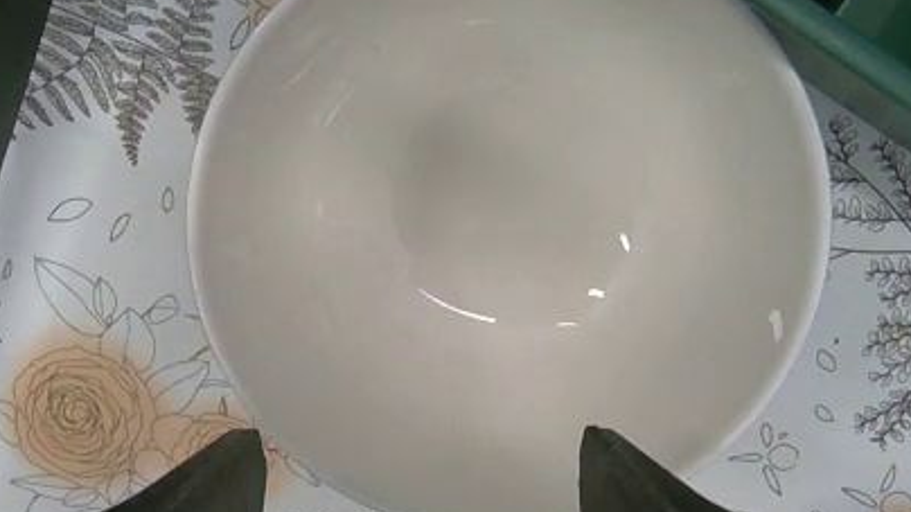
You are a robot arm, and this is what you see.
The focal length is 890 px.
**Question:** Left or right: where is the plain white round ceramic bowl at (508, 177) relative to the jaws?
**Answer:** right

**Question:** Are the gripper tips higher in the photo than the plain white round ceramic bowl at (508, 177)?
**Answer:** no

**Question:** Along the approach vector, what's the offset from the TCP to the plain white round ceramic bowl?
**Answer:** approximately 9.1 centimetres

